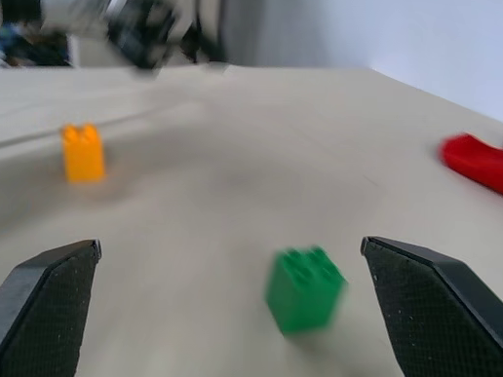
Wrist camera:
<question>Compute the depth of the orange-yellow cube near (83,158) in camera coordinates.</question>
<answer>It's about 308 millimetres away.</answer>
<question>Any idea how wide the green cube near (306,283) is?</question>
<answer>That'd be about 47 millimetres.</answer>
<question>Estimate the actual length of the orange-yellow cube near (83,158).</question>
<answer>About 43 millimetres.</answer>
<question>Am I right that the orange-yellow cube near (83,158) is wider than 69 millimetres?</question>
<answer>no</answer>
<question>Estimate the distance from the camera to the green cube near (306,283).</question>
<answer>Around 196 millimetres.</answer>
